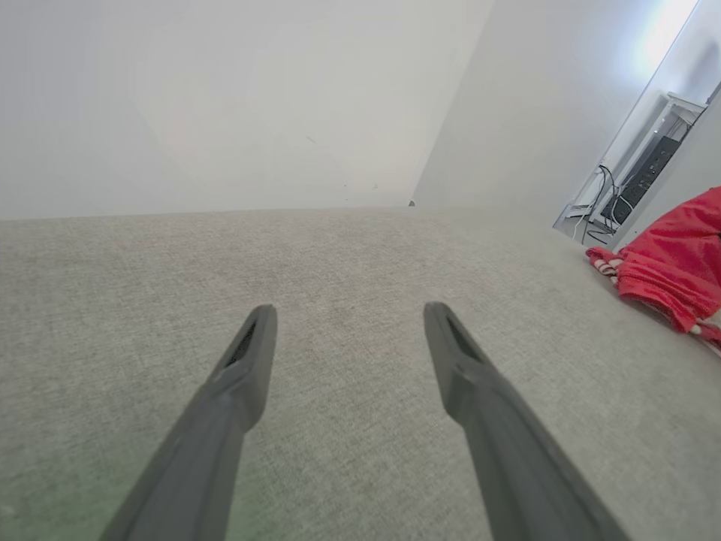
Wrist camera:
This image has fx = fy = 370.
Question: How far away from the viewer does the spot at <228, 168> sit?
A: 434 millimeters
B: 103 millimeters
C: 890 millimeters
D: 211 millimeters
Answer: A

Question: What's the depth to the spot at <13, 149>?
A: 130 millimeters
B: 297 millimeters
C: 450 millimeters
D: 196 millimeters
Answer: B

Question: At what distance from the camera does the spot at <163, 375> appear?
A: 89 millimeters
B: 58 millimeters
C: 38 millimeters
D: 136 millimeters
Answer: D

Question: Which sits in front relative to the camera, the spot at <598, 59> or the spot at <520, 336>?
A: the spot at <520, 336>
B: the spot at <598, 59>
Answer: A

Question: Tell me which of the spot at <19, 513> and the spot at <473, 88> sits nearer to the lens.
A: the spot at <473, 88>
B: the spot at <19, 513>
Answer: B

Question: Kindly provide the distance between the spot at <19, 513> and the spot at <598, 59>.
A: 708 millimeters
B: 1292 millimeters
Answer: B

